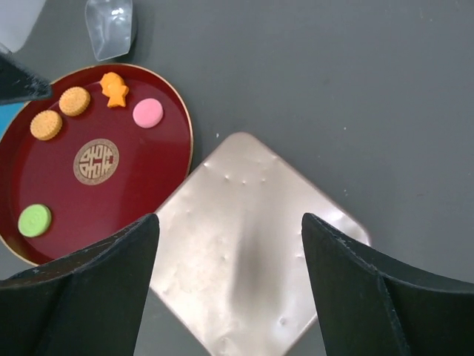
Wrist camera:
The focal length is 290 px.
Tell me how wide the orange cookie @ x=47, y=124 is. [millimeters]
about 48 mm

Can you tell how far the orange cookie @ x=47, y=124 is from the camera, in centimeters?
about 43.3 cm

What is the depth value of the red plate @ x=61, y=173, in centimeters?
about 41.4 cm

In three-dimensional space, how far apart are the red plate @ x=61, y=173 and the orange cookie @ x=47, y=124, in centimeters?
about 8.5 cm

